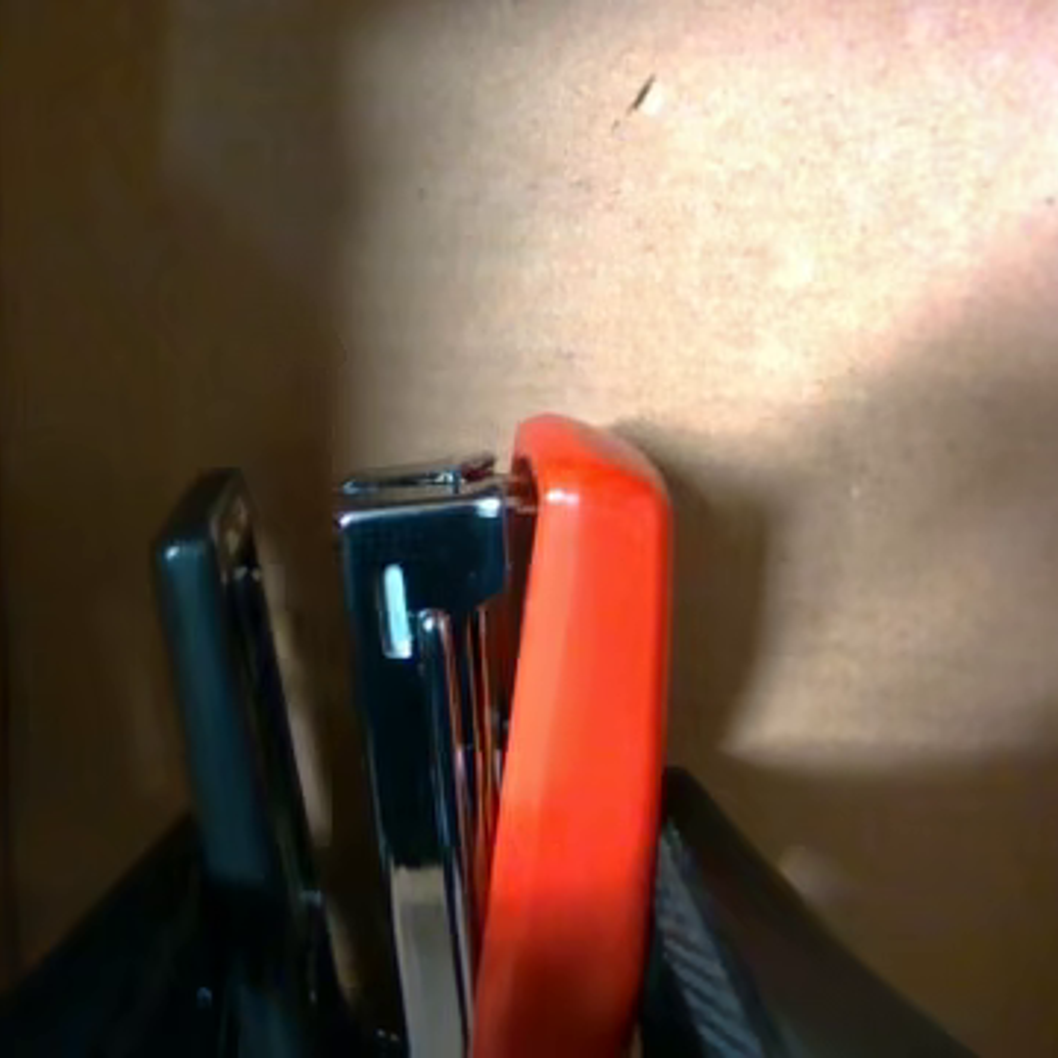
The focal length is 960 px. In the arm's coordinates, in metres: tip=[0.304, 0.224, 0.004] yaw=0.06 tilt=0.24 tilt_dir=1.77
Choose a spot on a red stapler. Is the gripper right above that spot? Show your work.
Red stapler: at (571, 733)
Where the gripper would land: (415, 874)
Gap right in the picture ≈ 0.013 m
Gap up in the picture ≈ 0.021 m
Picture right, in the arm's axes = (cos(yaw), sin(yaw)) = (cos(0.06), sin(0.06)) = (0.998, 0.060)
Picture up, in the arm's axes = (-sin(yaw), cos(yaw)) = (-0.060, 0.998)
Move = gap right * picture right + gap up * picture up = 0.013 * (0.998, 0.060) + 0.021 * (-0.060, 0.998) = (0.012, 0.022) m
Target = tip + move = (0.304, 0.224) + (0.012, 0.022) = (0.316, 0.246) m
Distance to move = sqrt(0.012^2 + 0.022^2) = 0.025 m
Lined up (within 0.02 m)? 0.025 >= 0.02, so no
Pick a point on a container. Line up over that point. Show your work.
Container: at (897, 351)
Where the gripper would land: (415, 874)
Gap right in the picture ≈ 0.049 m
Gap up in the picture ≈ 0.051 m
Picture right, in the arm's axes = (cos(yaw), sin(yaw)) = (cos(0.06), sin(0.06)) = (0.998, 0.060)
Picture up, in the arm's axes = (-sin(yaw), cos(yaw)) = (-0.060, 0.998)
Move = gap right * picture right + gap up * picture up = 0.049 * (0.998, 0.060) + 0.051 * (-0.060, 0.998) = (0.046, 0.054) m
Target = tip + move = (0.304, 0.224) + (0.046, 0.054) = (0.350, 0.278) m
Distance to move = sqrt(0.046^2 + 0.054^2) = 0.071 m
Already lined up (within 0.02 m)? 0.071 >= 0.02, so no
